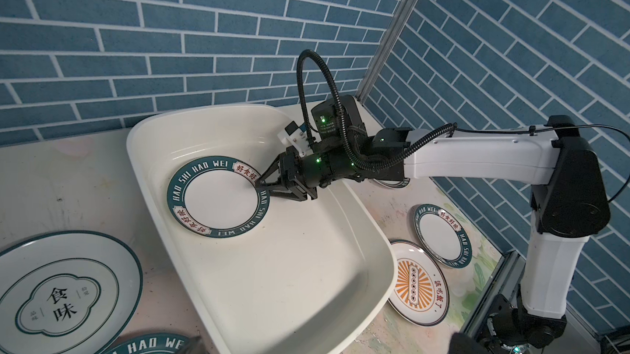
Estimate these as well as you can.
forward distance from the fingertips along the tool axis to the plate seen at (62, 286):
19.3cm
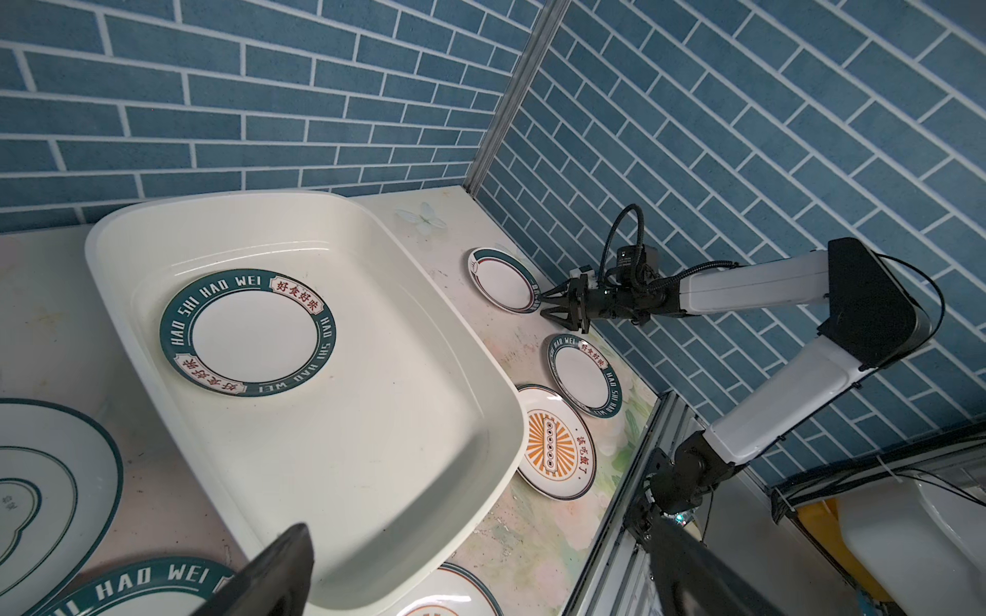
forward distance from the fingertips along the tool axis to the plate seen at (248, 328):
32.3cm
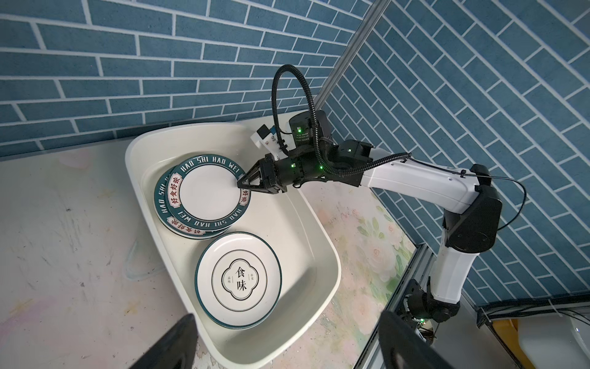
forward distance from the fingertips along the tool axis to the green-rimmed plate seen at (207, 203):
37.0cm
